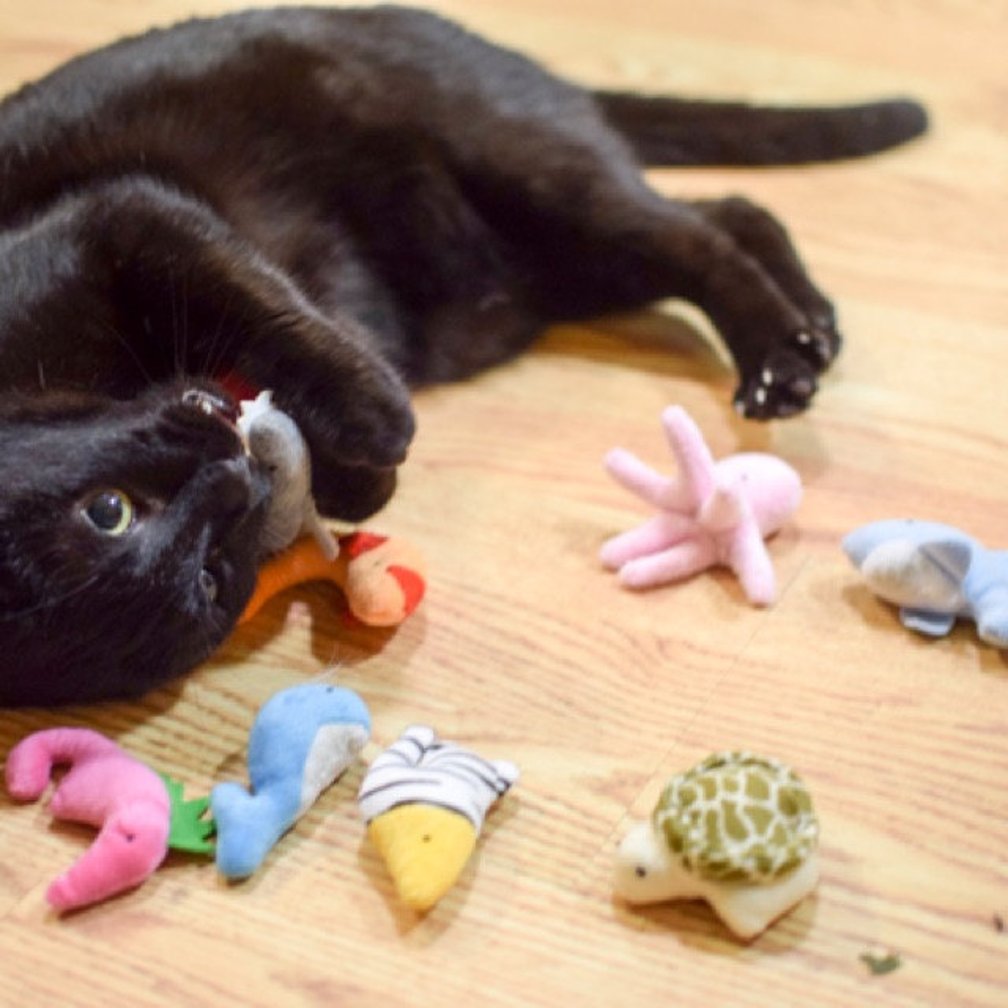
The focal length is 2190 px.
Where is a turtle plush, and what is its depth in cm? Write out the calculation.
Location: (726, 843)
Endpoints: (616, 868), (818, 822)
Size in the image = √((818 - 616)² + (868 - 822)²) = 207 px
True size ≈ 7.2 cm
Distance = focal length × true size / size in the image = 2190 × 7.2 / 207 = 76.2 cm
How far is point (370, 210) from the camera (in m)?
1.105
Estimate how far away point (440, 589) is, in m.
0.961
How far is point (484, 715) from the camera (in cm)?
88.4
